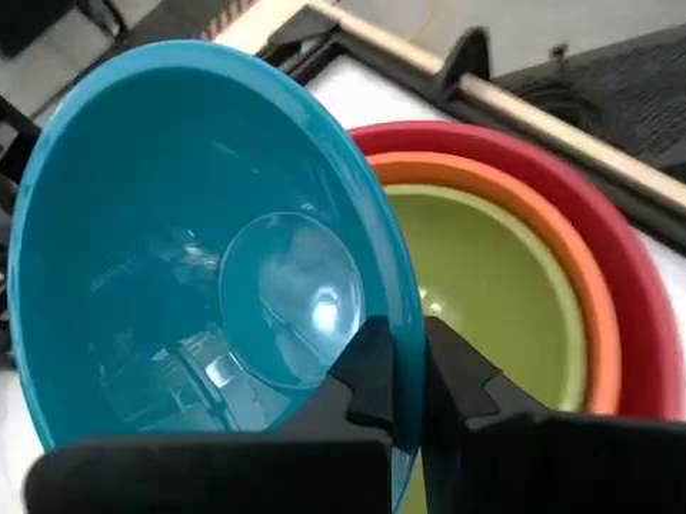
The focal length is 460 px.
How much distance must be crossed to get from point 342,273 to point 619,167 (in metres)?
0.281

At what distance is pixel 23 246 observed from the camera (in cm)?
15.2

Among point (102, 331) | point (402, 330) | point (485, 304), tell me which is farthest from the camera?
point (485, 304)

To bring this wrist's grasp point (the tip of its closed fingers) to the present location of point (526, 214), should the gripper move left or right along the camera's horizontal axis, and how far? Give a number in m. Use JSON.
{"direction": "right", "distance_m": 0.088}

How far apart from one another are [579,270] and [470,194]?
77mm

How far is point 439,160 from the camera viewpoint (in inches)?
11.00

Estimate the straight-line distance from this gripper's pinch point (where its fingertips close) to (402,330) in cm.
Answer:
1.8

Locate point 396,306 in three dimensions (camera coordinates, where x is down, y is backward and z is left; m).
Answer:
(0.010, -0.093, -0.011)

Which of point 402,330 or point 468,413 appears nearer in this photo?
point 468,413

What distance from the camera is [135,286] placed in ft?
0.568

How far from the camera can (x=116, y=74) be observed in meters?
0.123

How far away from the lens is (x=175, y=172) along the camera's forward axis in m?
0.155

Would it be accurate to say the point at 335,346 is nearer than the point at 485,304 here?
Yes

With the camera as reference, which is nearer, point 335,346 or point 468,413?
point 468,413

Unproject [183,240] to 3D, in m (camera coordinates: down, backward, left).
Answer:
(-0.006, -0.171, 0.059)

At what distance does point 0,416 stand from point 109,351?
362 mm

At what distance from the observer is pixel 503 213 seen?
0.254 meters

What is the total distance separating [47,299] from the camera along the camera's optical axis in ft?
0.528

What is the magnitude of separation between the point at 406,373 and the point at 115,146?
117mm

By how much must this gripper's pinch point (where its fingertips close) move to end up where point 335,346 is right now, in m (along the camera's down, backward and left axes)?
(0.010, -0.041, 0.013)

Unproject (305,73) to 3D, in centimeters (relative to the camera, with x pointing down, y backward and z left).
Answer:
(-19.8, -50.0, 4.1)

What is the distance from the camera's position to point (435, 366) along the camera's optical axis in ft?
0.257

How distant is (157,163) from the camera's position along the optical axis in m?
0.153

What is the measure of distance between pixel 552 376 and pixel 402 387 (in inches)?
5.88

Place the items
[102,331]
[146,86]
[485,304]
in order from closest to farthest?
1. [146,86]
2. [102,331]
3. [485,304]

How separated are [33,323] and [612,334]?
231mm

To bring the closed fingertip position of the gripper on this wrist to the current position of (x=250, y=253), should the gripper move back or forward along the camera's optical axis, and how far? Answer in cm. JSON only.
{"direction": "forward", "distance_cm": 5.7}
